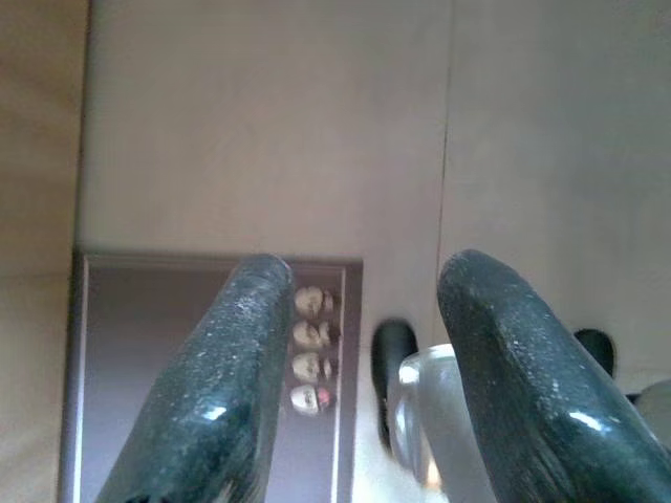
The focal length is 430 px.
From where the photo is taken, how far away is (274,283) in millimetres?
80

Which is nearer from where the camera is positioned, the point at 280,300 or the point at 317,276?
the point at 280,300

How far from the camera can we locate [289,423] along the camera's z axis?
2.078ft

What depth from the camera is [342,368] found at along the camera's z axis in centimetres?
63.1

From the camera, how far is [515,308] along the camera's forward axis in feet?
0.226

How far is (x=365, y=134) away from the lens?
25.19 inches

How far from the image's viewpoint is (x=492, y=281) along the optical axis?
0.078 meters

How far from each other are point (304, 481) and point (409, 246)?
391 mm

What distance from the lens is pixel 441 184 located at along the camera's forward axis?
24.99 inches

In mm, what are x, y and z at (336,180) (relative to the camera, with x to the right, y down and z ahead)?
(-5, -110, 640)

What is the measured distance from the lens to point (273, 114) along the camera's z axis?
0.645 metres

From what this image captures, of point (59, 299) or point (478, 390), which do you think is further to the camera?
point (59, 299)

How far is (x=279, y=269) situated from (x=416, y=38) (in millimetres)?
662

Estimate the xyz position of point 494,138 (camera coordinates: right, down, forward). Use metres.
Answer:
(0.235, -0.173, 0.635)

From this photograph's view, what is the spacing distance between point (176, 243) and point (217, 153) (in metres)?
0.152

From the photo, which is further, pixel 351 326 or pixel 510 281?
pixel 351 326

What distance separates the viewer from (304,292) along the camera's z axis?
2.088 feet

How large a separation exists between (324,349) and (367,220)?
204 millimetres

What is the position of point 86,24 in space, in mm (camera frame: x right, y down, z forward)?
(-392, -355, 647)

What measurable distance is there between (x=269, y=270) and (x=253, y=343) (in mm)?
22

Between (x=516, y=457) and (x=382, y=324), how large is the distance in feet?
1.901
